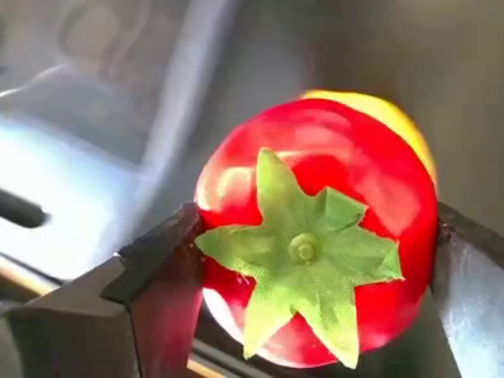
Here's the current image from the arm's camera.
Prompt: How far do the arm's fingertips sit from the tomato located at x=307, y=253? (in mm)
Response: 25 millimeters

